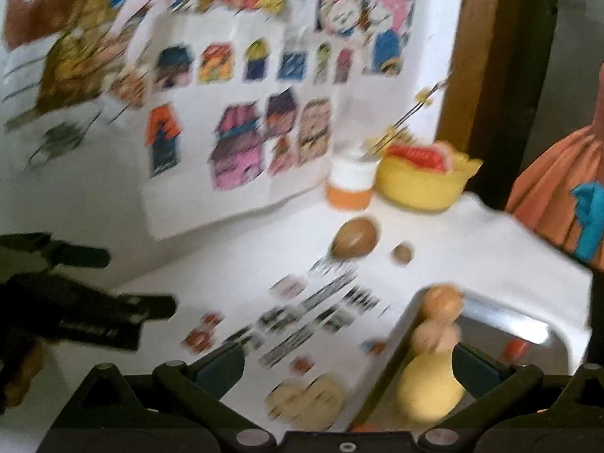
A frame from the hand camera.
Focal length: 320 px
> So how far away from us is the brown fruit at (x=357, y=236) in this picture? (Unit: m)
Depth: 0.418 m.
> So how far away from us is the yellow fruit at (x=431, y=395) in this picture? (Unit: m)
Depth: 0.235 m.
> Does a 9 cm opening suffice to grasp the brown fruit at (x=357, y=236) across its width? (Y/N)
Y
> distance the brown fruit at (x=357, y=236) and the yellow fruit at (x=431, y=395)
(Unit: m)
The distance is about 0.237 m.
